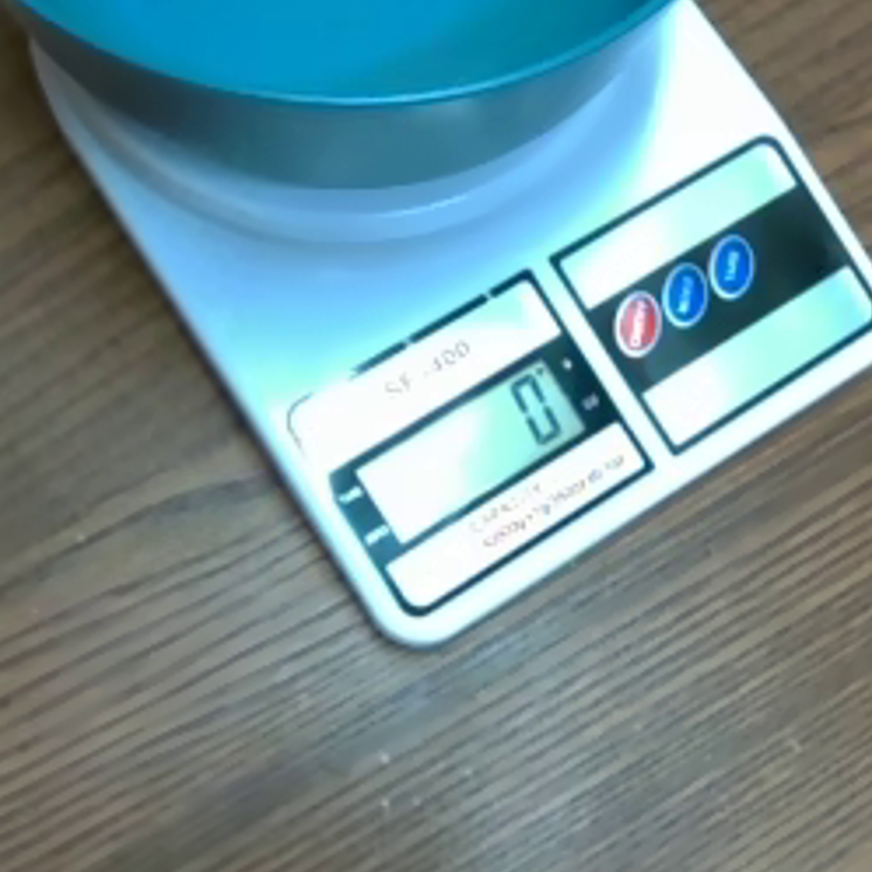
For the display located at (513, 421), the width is 2.0 cm.
